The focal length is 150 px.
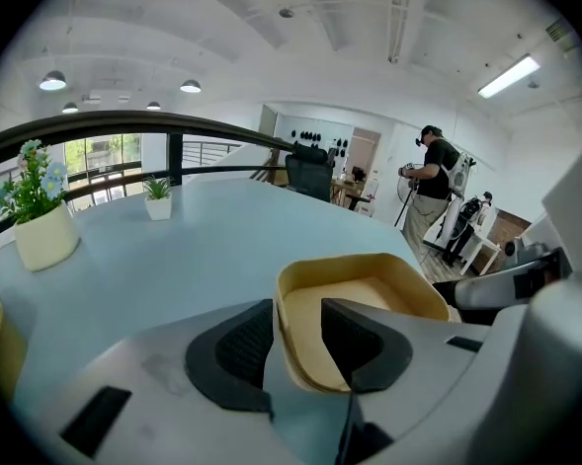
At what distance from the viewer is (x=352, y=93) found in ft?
6.947

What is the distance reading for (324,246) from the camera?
0.302 m

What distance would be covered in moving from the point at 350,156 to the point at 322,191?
4.146 m

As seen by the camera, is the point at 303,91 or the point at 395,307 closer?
the point at 395,307

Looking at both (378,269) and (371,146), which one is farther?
(371,146)

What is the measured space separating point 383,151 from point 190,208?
4.355 meters

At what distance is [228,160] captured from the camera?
2325 mm

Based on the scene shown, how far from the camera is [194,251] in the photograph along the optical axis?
0.690 ft

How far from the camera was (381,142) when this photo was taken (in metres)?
3.179

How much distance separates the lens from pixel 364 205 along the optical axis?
3388 mm

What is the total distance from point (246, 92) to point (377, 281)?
4.824 metres

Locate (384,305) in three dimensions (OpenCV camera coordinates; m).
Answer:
(0.100, 0.080, 0.136)

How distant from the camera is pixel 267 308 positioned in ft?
0.295

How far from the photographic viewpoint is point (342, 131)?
3956 millimetres

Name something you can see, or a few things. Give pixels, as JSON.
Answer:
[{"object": "person", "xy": [435, 187]}]

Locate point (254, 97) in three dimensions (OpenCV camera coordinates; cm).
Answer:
(-95.0, -341.6, 292.4)

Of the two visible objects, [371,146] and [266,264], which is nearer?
[266,264]

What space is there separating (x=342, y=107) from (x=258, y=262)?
11.447ft
